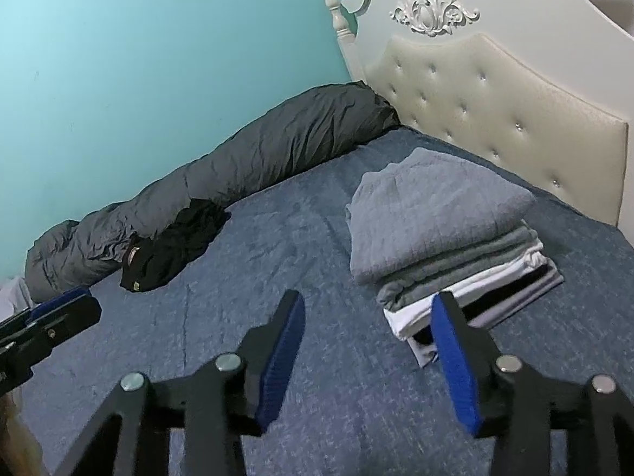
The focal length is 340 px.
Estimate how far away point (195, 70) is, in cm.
120.3
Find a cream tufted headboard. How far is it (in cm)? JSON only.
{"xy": [478, 36], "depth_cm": 62.9}
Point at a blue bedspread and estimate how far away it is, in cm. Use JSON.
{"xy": [367, 458], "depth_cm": 35.5}
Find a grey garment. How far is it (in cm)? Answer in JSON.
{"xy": [433, 203], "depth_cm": 44.0}
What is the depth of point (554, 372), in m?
0.356
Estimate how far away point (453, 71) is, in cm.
76.9
